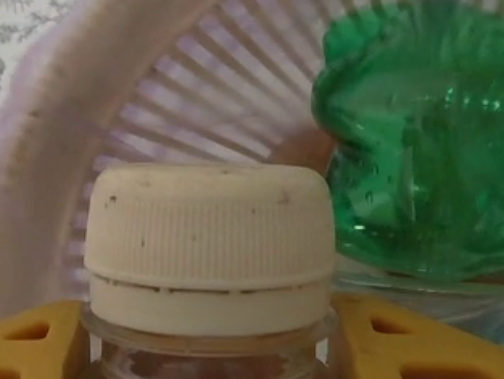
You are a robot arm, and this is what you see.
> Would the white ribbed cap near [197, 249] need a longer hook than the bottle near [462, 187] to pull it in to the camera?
No
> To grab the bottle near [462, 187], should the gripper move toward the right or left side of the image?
Right
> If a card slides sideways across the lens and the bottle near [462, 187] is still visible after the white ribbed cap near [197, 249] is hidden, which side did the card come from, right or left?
Left
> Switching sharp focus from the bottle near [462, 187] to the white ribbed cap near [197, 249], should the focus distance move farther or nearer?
Nearer
